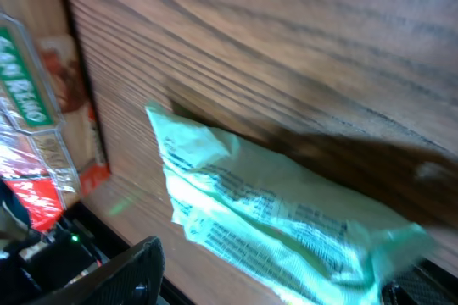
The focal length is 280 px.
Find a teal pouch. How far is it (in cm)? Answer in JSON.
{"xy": [309, 236], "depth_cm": 9.0}
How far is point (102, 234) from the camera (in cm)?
39.9
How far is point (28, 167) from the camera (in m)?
0.194
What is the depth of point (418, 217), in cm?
9.4
